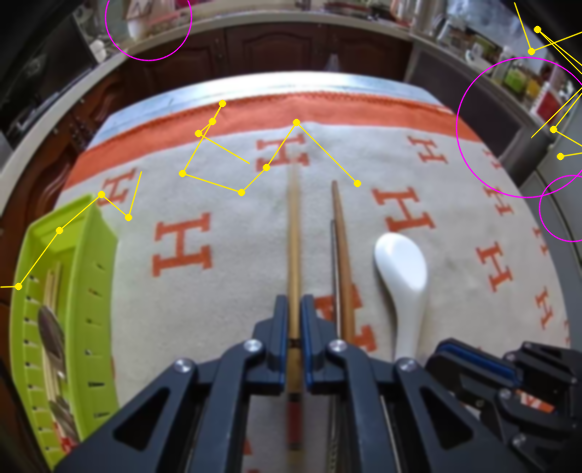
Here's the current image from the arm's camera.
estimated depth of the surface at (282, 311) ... 0.104 meters
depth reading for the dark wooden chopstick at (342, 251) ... 0.144 meters
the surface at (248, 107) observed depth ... 0.230 meters
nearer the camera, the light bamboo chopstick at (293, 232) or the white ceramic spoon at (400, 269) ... the white ceramic spoon
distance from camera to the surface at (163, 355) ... 0.110 meters
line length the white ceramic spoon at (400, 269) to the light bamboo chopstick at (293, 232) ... 0.073 meters
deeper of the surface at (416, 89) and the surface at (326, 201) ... the surface at (416, 89)
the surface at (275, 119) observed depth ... 0.216 meters
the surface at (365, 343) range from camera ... 0.119 meters
